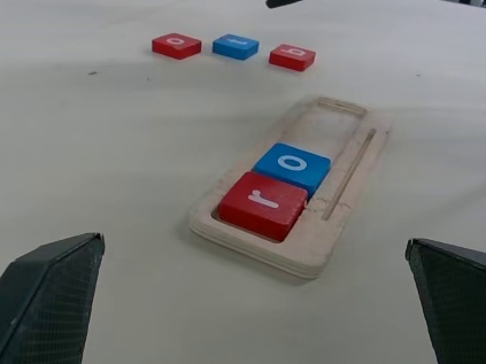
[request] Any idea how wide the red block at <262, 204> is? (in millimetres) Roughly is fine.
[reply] 35
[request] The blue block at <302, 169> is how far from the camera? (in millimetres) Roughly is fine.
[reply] 241
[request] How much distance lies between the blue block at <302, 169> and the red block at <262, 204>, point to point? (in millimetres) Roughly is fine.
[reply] 42
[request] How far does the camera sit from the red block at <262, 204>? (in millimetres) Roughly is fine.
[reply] 212
